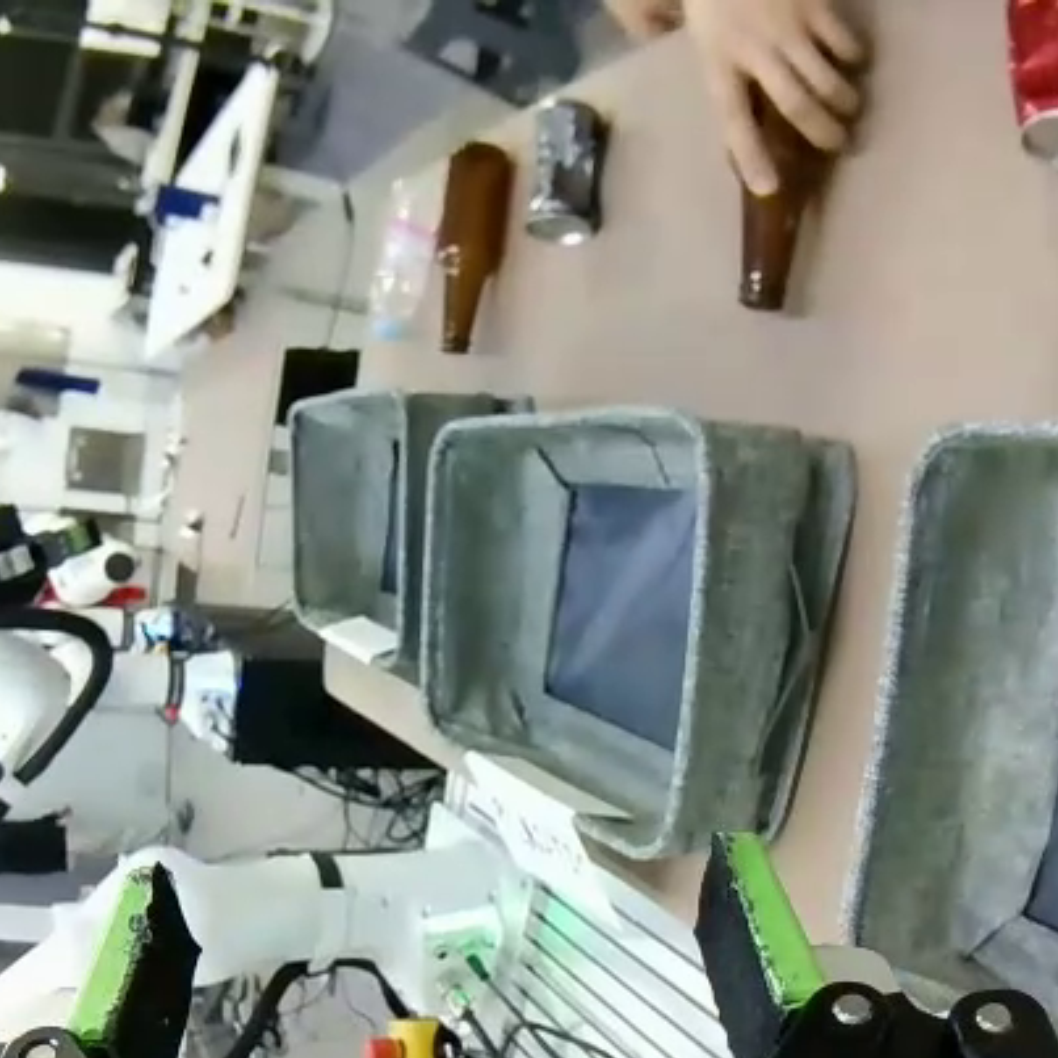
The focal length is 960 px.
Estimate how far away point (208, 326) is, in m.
2.361
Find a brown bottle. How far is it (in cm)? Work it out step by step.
Position in the image: (479, 171)
Endpoints: (440, 244), (503, 252)
Size in the image = √((503 - 440)² + (252 - 244)²) = 64 px
True size ≈ 5.6 cm
Distance = focal length × true size / size in the image = 960 × 5.6 / 64 = 84.0 cm
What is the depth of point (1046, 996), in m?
0.309
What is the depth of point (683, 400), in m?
0.572
